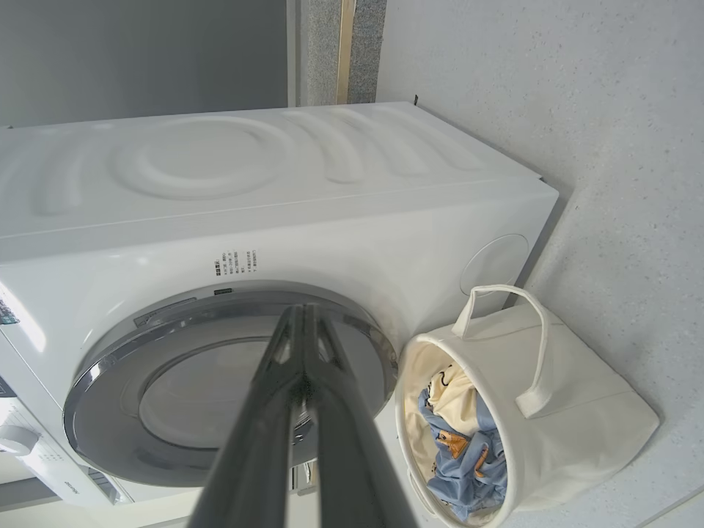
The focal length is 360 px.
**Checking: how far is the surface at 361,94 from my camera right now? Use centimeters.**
105.5cm

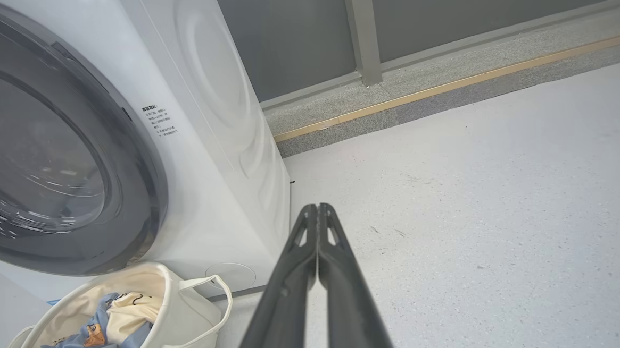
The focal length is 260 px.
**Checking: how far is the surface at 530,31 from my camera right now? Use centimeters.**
131.7cm

